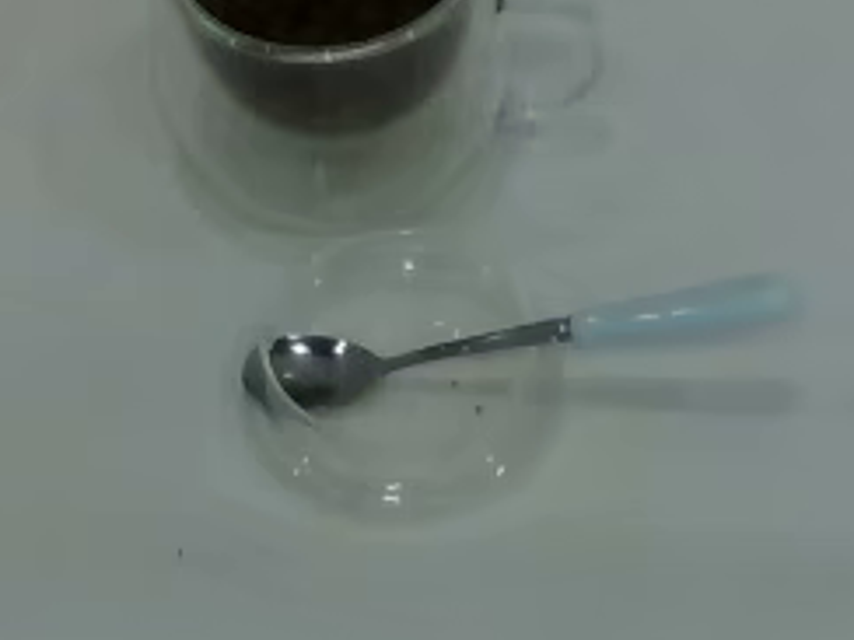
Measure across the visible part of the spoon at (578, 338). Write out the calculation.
Physical span ≈ 15.0 cm
Edges: (242, 380), (788, 312)
Apparent span = sqrt((788 - 242)^2 + (380 - 312)^2) = 550 px
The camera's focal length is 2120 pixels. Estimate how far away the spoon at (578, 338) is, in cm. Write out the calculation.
Depth = focal length * physical span / apparent span = 2120 * 15.0 / 550 = 57.8 cm
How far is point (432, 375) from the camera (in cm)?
57.6
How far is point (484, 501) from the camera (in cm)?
55.4
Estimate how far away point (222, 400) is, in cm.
57.4
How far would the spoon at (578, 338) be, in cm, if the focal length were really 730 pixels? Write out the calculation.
Depth = focal length * physical span / apparent span = 730 * 15.0 / 550 = 19.9 cm
